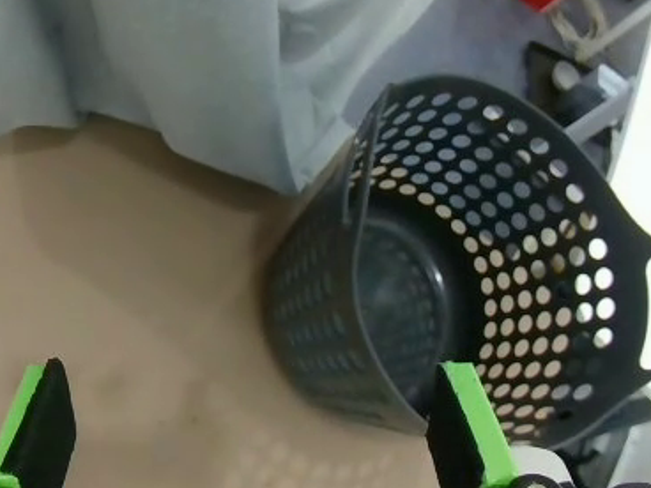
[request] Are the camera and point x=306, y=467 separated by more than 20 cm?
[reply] Yes
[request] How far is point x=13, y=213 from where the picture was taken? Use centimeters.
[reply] ~45.7 cm
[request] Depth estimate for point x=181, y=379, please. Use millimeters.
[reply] ~481 mm
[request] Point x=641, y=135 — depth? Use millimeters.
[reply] ~821 mm
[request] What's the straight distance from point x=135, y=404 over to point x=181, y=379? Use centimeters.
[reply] ~4.1 cm
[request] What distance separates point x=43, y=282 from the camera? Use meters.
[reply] ~0.455 m
